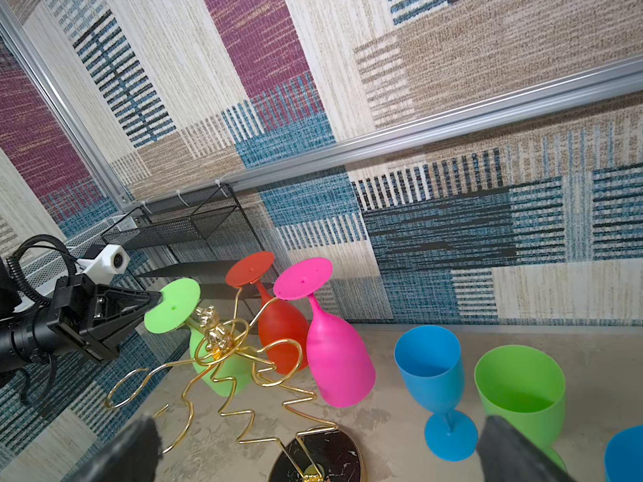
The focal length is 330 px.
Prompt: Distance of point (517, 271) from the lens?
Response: 58.4cm

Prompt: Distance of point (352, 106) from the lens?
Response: 54.6cm

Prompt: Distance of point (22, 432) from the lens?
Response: 67.9cm

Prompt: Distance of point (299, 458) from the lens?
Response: 52.4cm

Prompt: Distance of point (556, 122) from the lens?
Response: 45.6cm

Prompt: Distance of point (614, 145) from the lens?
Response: 44.4cm

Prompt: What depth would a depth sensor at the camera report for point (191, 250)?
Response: 91.6cm

